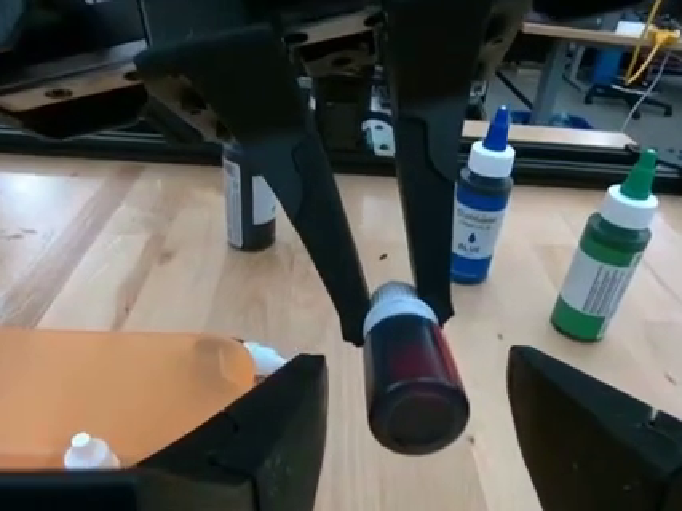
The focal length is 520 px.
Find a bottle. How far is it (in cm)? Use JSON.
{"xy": [617, 233], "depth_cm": 27.8}
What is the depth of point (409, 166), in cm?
11.9
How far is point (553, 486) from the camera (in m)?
0.086
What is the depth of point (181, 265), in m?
0.344
